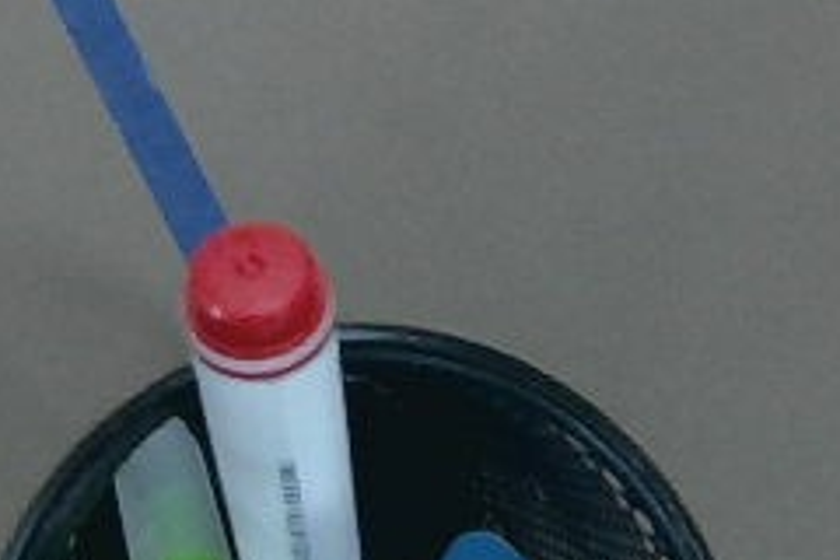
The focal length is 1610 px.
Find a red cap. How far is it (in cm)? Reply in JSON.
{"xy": [257, 295], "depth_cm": 16.0}
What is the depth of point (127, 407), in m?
0.200
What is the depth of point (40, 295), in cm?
28.4
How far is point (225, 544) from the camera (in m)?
0.231
